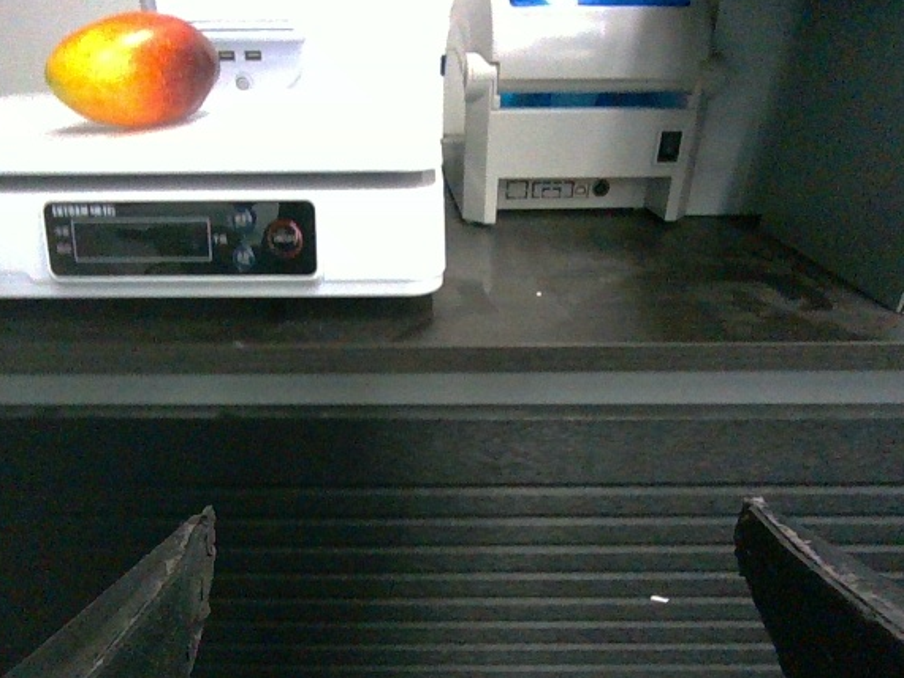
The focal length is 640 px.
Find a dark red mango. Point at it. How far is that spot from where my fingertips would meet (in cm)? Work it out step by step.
Where the fingertips would meet: pixel (465, 532), depth ≈ 10.1 cm
Dark red mango: pixel (130, 67), depth ≈ 33.0 cm
Forward = object depth − fingertip depth = 33.0 − 10.1 = 22.9 cm
Right of the fingertips ≈ -15.3 cm
Down from the fingertips ≈ -18.8 cm
Total distance = √(forward² + right² + down²) = √(22.9² + (-15.3)² + (-18.8)²) = 33.3 cm
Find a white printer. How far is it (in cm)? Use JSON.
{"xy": [580, 106], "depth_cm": 45.3}
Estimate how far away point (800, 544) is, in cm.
8.6
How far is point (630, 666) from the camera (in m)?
0.42
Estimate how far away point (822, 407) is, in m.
0.34
